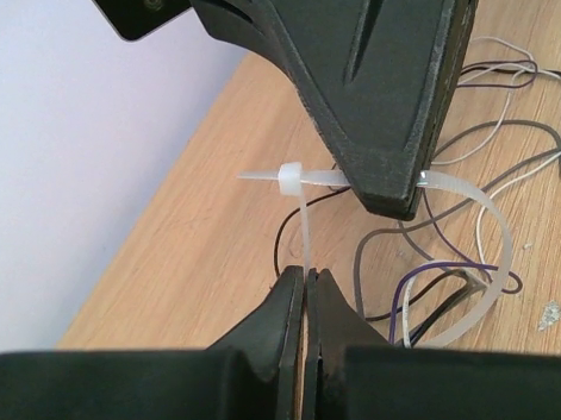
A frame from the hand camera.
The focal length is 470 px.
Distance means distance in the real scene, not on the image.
- dist the spot at (306, 7) to the spot at (241, 300)?
- 30.1 cm
- Give me the range from the camera to the spot at (89, 346).
- 51.3 cm
- Pick the farther one: the spot at (143, 171) or the spot at (153, 346).
- The spot at (143, 171)
- Checking: how far is the spot at (153, 346) from the spot at (245, 349)?
- 39.3 cm
- From where the camera sits, does the spot at (254, 296) lie nearer than the spot at (245, 349)? True or false?
- False
- What depth does the camera see the spot at (306, 7) at?
- 13.4 cm
- How far does the spot at (241, 300) lie from the point of view of this shot?
- 40.0 cm
- So how far is the spot at (254, 296) from the spot at (143, 171)?
- 37.8 cm
